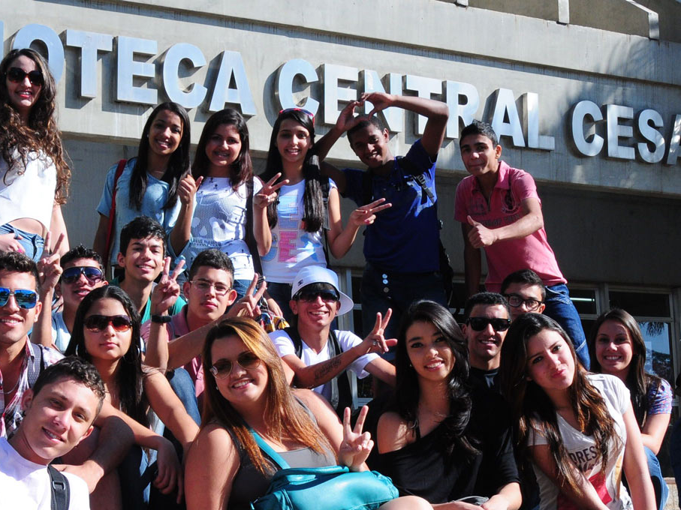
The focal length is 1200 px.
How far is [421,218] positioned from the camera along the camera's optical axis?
6.55m

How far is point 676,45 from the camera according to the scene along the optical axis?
1207 cm

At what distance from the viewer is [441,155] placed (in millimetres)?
10680

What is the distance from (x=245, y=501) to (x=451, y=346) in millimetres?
1107

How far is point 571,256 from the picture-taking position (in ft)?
48.4

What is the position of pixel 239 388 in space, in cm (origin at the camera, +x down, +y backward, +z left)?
(45, -405, 34)

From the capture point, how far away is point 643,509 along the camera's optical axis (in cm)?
480

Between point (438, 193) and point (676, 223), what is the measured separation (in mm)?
3805

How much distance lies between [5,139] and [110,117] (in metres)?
4.55

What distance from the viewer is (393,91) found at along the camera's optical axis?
418 inches

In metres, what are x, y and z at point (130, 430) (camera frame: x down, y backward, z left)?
(0.61, -4.10, 0.73)

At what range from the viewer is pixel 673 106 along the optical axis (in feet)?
39.8

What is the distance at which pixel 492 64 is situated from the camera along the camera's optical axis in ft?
36.5

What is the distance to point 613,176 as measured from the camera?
38.4 feet

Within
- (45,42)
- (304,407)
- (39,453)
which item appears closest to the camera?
(39,453)

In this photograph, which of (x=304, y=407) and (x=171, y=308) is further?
(x=171, y=308)

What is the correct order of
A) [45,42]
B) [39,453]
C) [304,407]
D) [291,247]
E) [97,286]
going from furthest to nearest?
[45,42] > [291,247] > [97,286] > [304,407] > [39,453]

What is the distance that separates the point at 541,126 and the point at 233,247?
5864 millimetres

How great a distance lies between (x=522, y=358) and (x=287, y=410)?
3.49 ft

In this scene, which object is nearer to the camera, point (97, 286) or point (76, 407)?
point (76, 407)

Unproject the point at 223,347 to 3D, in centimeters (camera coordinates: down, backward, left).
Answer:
(32, -412, 41)

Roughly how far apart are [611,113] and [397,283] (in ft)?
19.0

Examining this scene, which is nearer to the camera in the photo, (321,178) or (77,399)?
(77,399)
